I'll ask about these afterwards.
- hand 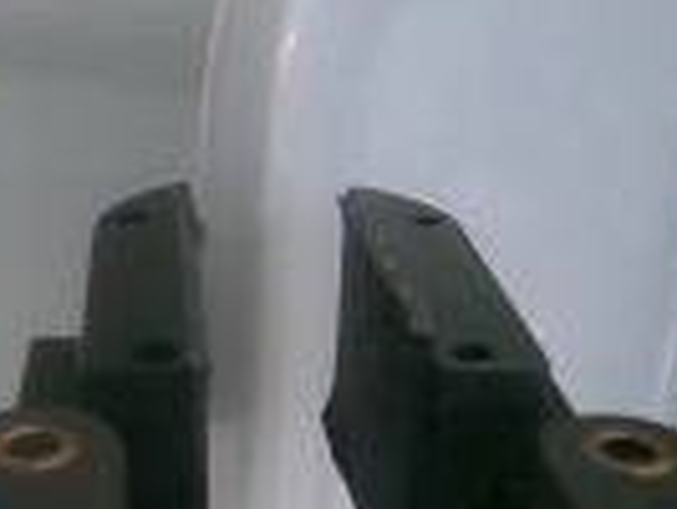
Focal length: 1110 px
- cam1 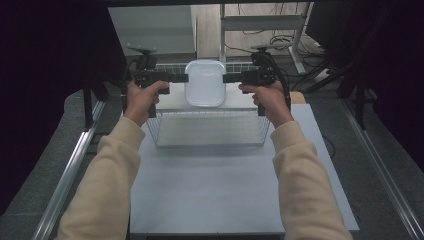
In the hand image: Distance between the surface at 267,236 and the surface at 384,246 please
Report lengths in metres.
about 0.02 m

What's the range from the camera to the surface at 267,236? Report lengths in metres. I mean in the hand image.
about 0.12 m

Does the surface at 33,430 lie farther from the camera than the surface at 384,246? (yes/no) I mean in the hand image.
no

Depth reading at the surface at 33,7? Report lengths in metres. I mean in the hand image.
about 0.14 m

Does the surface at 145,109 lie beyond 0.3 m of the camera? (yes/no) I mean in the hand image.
no

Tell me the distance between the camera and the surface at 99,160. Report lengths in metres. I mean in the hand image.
about 0.14 m

